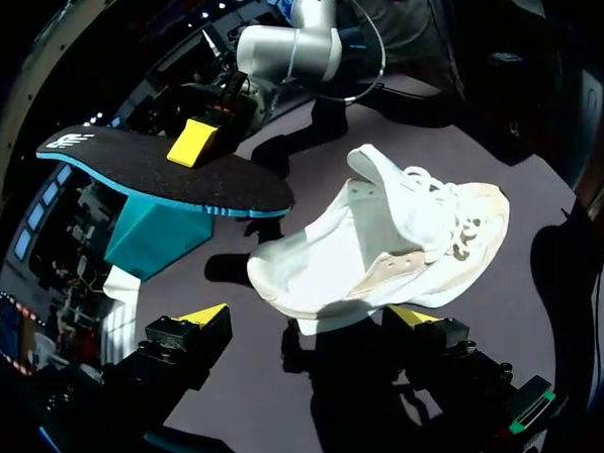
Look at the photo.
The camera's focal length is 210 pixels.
Q1. Give me the direct distance from point (175, 254) to point (213, 97). [centimetres]
A1. Approx. 36.3cm

Q2. Tell me the distance between the camera and point (308, 265). [centimetres]
A2. Approx. 20.1cm

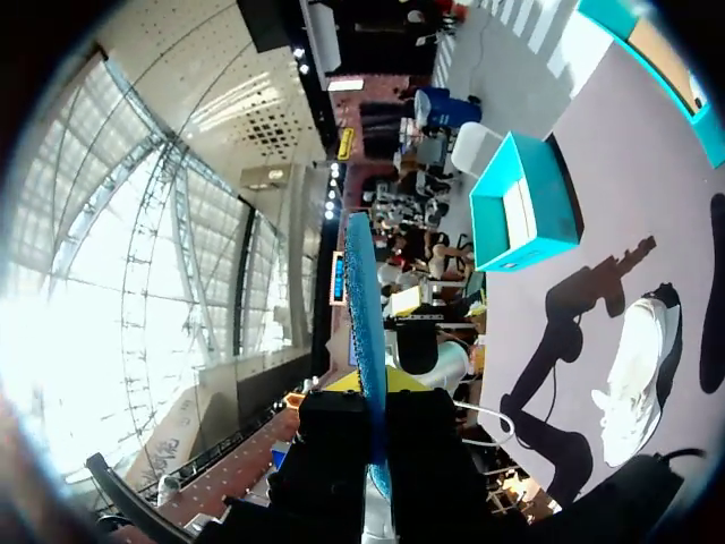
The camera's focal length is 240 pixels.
Q3. Give me the direct distance from point (194, 190) to point (555, 211). [centimetres]
A3. Approx. 595.2cm

Q4. Tell me the distance between the camera and point (462, 103). [centimetres]
A4. Approx. 237.9cm

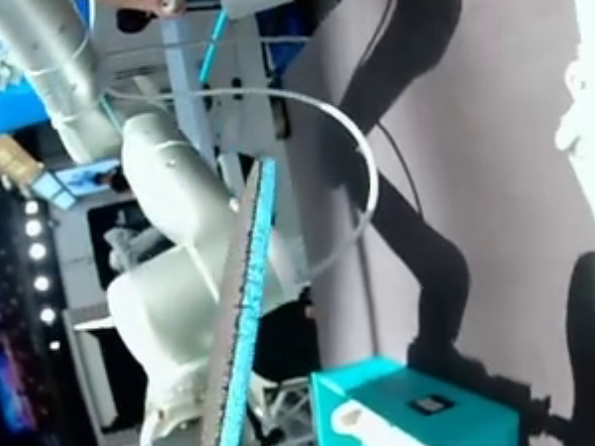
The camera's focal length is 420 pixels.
Q5. Give me the direct distance from point (10, 216) to point (442, 62). [centimetres]
A5. Approx. 620.5cm

Q6. Tell me the distance between the camera and point (209, 0). [centimetres]
A6. Approx. 308.8cm

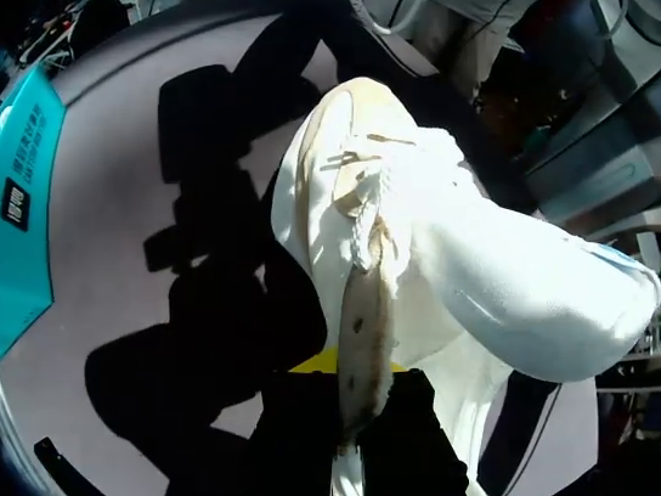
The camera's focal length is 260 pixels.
Q7. Give me the direct distance from point (543, 100) to point (261, 142). [centimetres]
A7. Approx. 238.7cm

Q8. Tell me the distance between the camera and point (485, 151). [centimetres]
A8. Approx. 30.2cm

